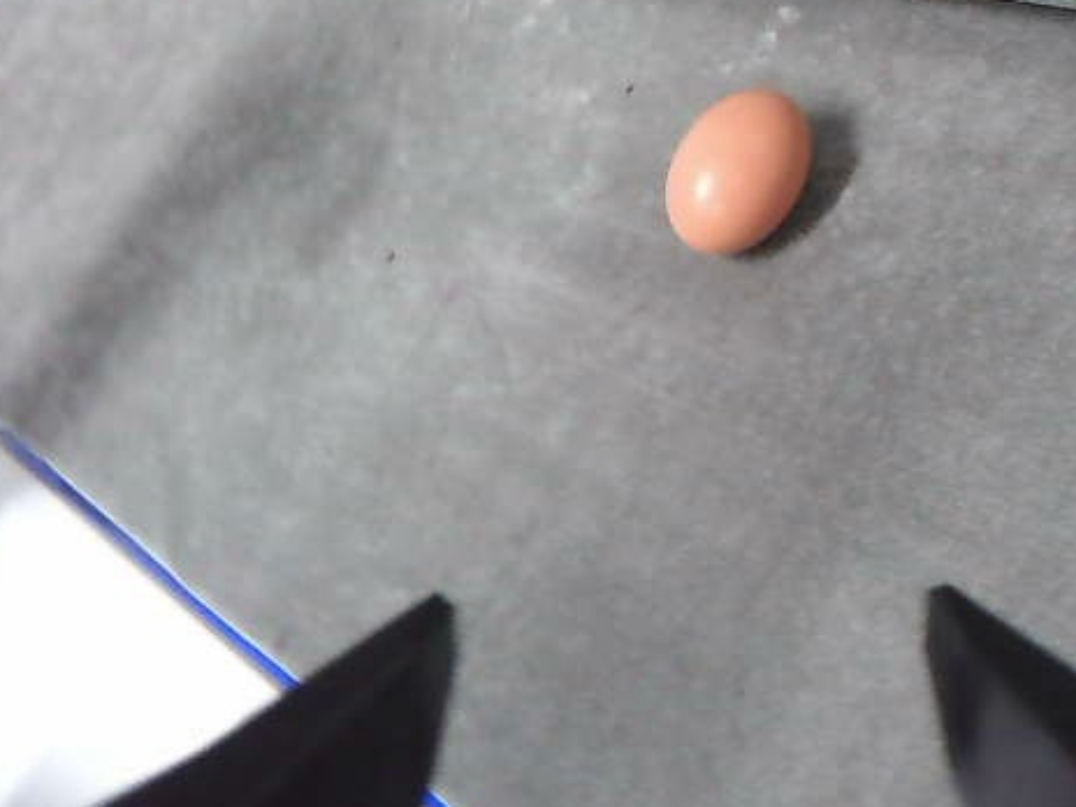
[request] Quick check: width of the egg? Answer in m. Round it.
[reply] 0.04 metres
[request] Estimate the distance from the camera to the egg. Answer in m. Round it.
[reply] 0.34 metres
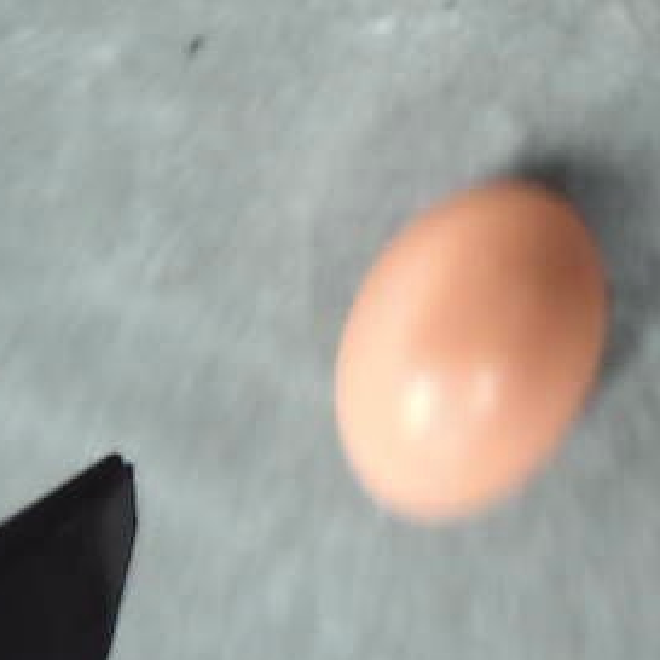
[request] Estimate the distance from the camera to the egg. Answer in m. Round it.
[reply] 0.18 metres
